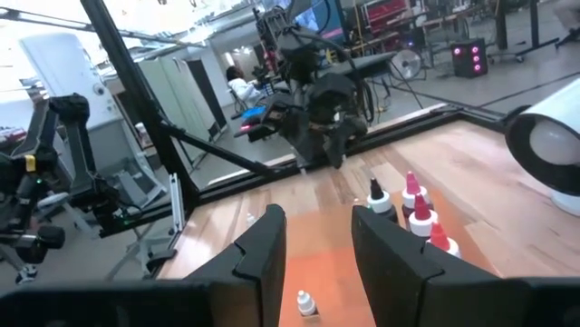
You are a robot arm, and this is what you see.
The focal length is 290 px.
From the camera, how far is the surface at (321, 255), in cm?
about 43 cm

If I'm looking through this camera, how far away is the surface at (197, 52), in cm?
about 499 cm

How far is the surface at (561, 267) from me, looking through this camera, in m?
about 0.30 m

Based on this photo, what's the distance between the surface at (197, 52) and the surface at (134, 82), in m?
about 4.81 m

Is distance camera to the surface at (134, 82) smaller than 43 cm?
no

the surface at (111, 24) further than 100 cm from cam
no

